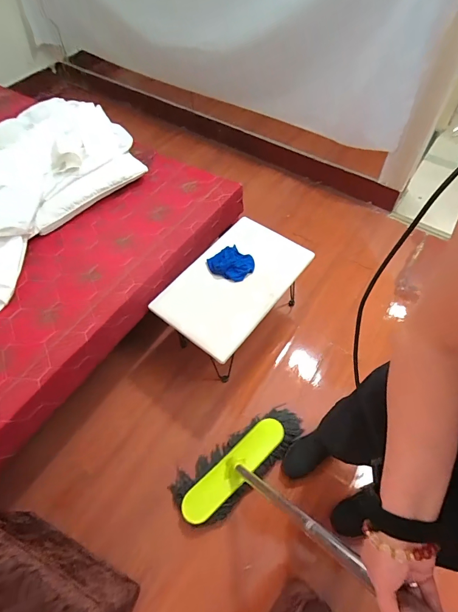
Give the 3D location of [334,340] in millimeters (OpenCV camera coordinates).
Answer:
(411, 130, 1322)

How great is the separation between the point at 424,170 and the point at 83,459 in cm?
190.5

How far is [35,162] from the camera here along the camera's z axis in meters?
1.041

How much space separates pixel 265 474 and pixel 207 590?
335 millimetres

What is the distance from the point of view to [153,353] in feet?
4.218

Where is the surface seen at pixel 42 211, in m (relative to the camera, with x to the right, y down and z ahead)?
(-0.581, -0.300, 1.090)

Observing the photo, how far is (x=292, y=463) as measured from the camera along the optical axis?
1085 mm

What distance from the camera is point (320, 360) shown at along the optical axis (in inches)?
50.08

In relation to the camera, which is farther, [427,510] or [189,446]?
[189,446]

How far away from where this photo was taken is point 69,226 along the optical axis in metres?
1.120

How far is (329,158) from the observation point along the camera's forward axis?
1616 mm

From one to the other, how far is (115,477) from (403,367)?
1.040 m

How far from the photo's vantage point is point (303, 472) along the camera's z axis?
42.45 inches

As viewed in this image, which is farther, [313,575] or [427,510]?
[313,575]

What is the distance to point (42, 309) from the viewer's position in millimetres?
1005

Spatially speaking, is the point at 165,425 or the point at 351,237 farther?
the point at 351,237

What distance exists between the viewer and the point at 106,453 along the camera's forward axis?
45.11 inches

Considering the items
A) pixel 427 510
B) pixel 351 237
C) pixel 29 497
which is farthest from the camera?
pixel 351 237

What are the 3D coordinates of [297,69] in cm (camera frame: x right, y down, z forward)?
(26.1, -89.3, 124.7)

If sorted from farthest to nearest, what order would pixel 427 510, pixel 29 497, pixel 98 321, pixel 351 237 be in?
1. pixel 351 237
2. pixel 29 497
3. pixel 98 321
4. pixel 427 510

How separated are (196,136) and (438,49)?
1.254m

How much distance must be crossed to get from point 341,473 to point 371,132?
1208 mm

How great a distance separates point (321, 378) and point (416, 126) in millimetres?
999
